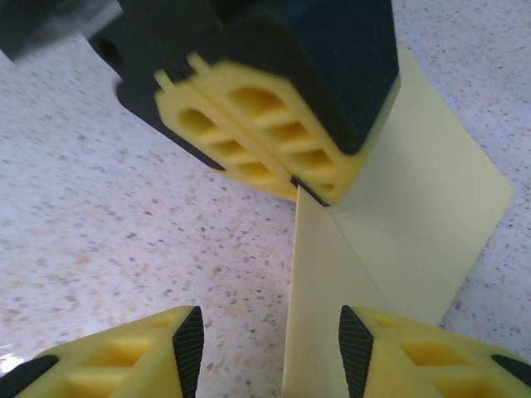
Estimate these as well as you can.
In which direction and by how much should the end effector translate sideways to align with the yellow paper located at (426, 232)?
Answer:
7.9 centimetres right
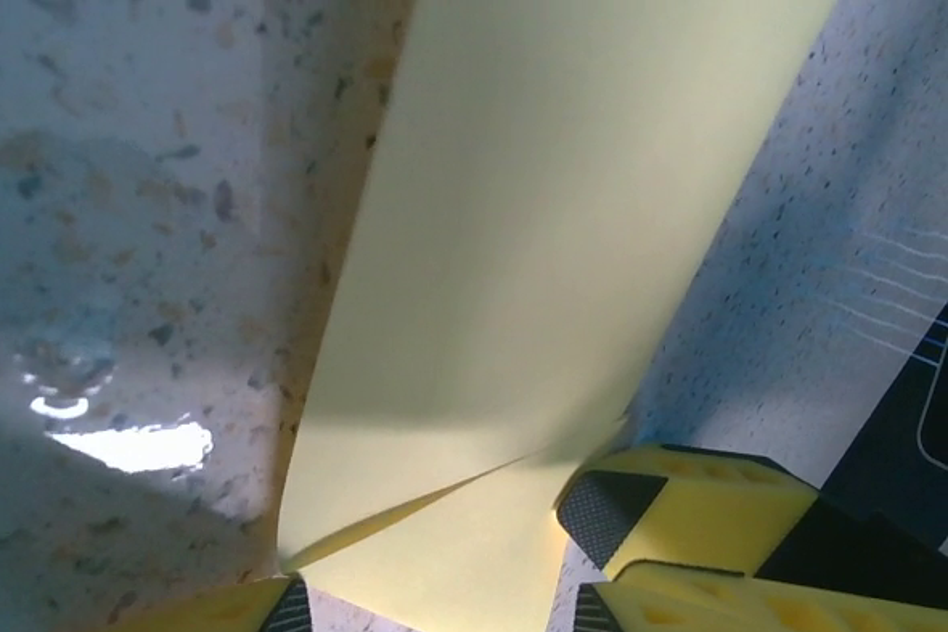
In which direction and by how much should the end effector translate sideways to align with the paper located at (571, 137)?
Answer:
1.8 centimetres right
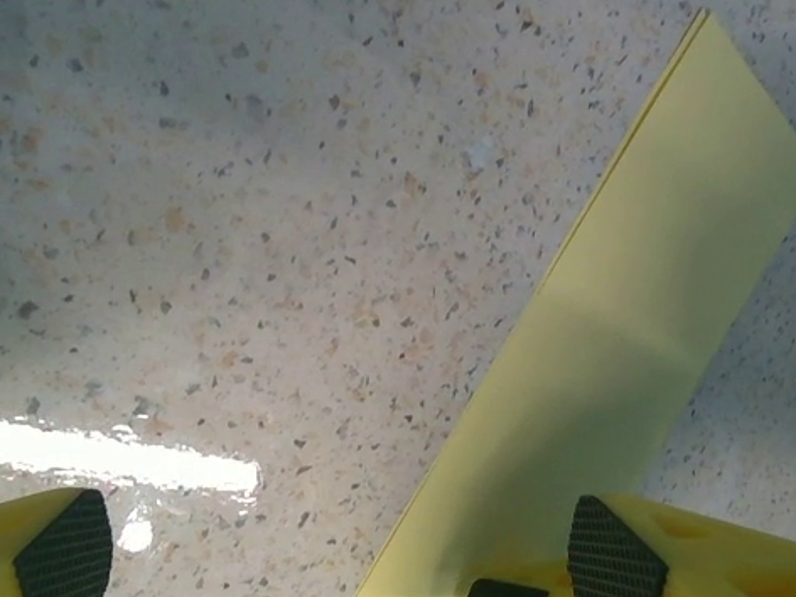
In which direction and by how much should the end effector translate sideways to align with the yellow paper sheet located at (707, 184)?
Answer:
11.3 centimetres right
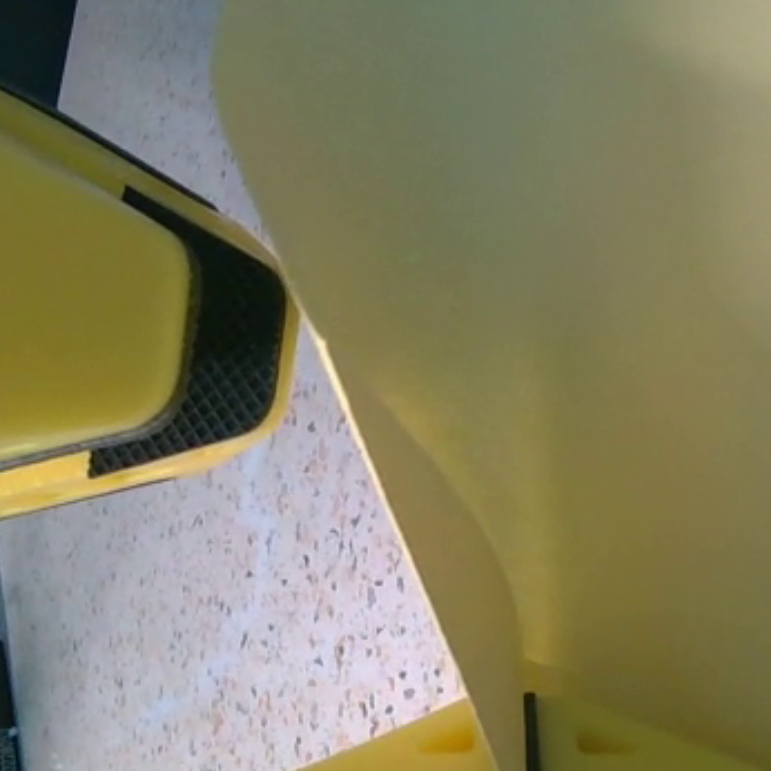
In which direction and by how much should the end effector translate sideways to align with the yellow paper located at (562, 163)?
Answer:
0.4 centimetres right
